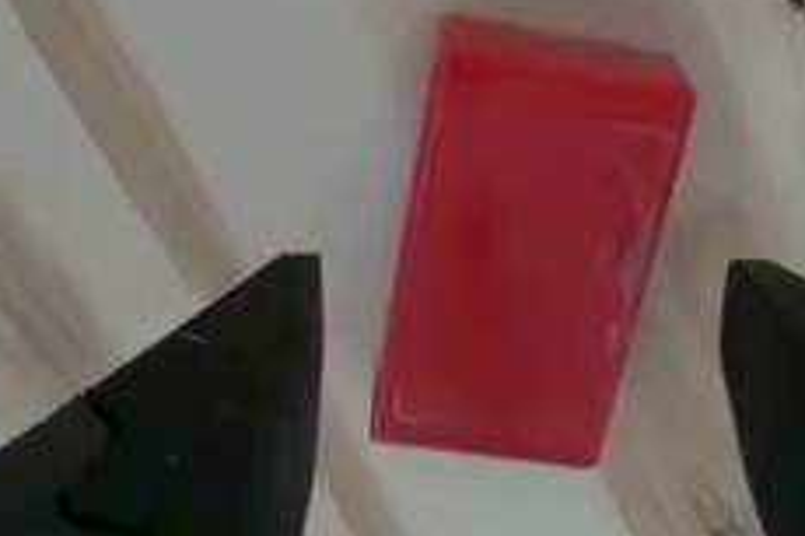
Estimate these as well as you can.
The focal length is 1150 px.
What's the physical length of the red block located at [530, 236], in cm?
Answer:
6.2 centimeters
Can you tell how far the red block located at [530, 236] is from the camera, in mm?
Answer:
155 millimeters
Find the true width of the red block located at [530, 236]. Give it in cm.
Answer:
3.4 centimeters
